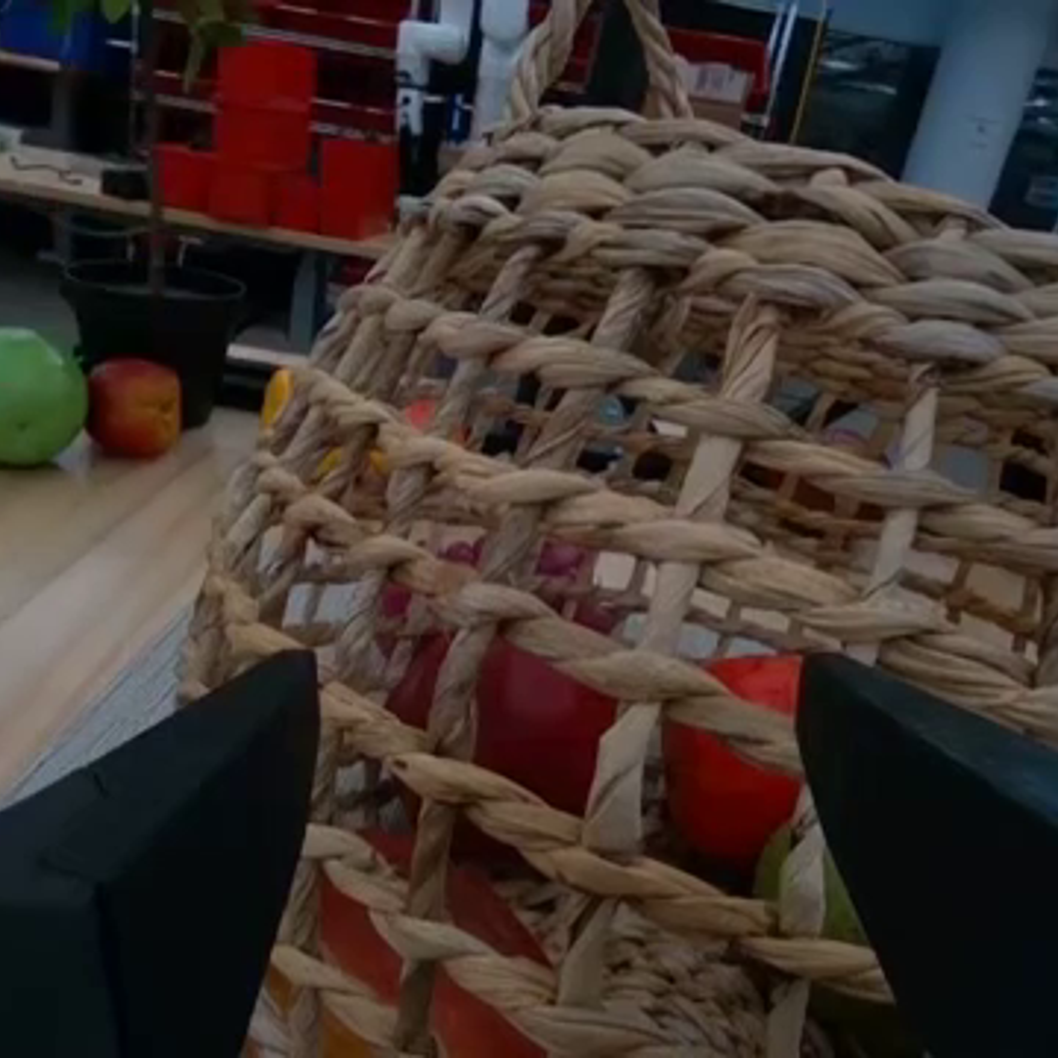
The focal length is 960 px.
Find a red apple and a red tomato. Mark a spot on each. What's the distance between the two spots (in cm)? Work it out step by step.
Red apple: pixel (133, 383), depth ≈ 63.0 cm
Red tomato: pixel (733, 797), depth ≈ 23.9 cm
Gap across the image ≈ 34.2 cm
Depth gap = 63.0 − 23.9 = 39.1 cm
Total distance = √(gap across the image² + depth gap²) = √(34.2² + 39.1²) = 51.9 cm
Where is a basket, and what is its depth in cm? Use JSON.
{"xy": [668, 295], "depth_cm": 15.4}
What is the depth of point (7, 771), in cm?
34.8
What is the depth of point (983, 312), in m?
0.170
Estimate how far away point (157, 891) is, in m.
0.066
